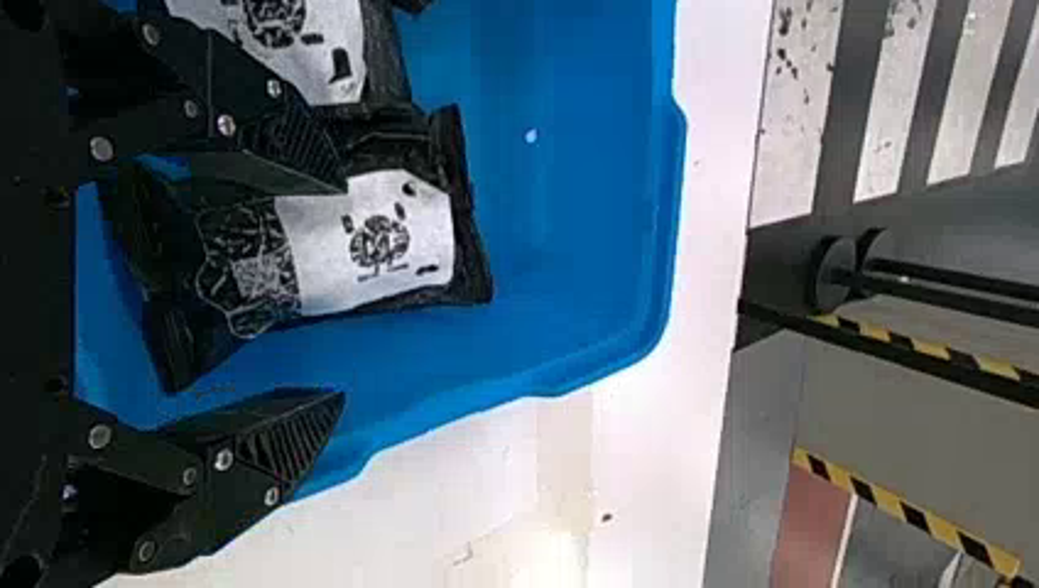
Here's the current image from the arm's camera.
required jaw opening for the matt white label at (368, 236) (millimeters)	64
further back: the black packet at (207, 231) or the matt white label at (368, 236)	matt white label
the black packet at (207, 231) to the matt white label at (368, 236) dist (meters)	0.05
